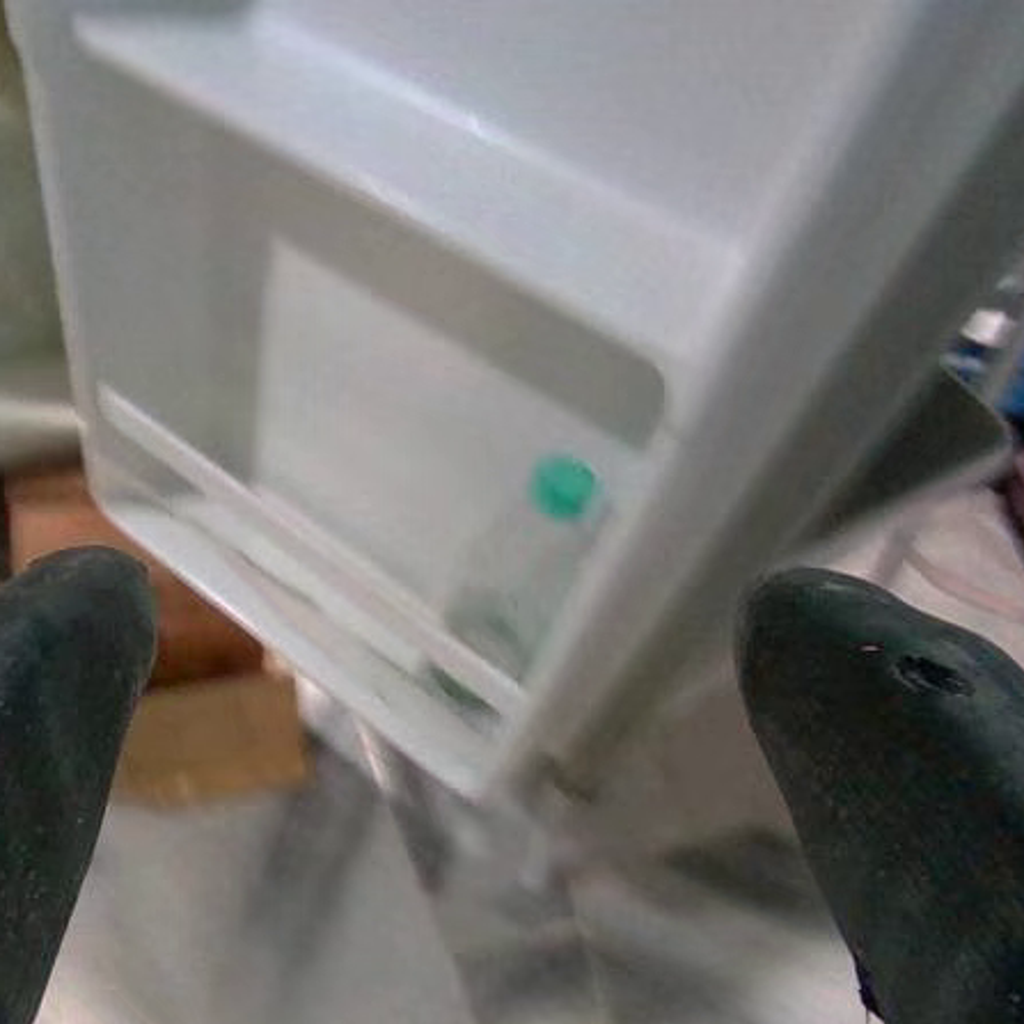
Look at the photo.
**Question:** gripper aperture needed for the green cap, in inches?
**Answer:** approximately 1.3 in

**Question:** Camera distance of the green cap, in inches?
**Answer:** approximately 17.4 in

